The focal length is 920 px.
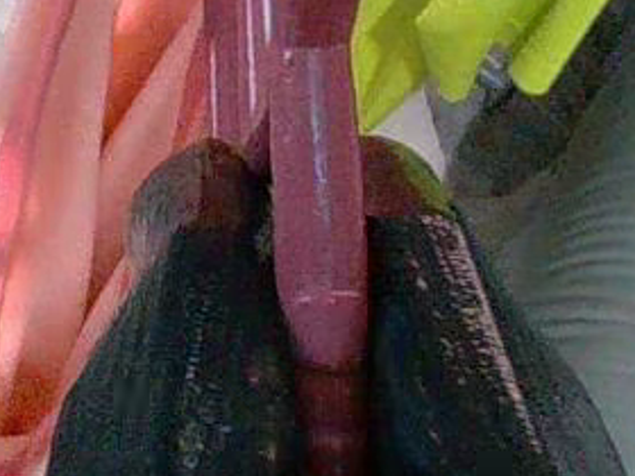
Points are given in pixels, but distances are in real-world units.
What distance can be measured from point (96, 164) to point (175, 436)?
10.8 centimetres

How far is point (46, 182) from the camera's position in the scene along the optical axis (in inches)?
6.18

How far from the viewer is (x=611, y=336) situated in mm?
567

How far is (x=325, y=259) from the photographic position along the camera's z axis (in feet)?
0.218

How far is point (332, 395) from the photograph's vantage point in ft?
0.219

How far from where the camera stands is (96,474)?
5.8 centimetres

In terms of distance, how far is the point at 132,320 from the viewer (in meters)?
0.066

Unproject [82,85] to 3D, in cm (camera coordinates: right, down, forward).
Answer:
(-4.0, -2.6, 15.2)

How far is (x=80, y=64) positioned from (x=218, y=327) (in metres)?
0.099

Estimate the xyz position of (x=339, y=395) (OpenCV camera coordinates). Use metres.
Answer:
(0.001, 0.011, 0.067)

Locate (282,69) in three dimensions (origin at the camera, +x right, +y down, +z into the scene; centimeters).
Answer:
(-0.3, -1.3, 6.8)

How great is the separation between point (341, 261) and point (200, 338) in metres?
0.012

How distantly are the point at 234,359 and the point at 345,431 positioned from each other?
0.010 metres

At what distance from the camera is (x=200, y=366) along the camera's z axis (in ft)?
0.200

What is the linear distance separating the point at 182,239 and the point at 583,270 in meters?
0.570

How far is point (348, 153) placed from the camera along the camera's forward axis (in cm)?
6.8

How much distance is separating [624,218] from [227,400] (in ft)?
1.987

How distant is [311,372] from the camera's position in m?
0.067
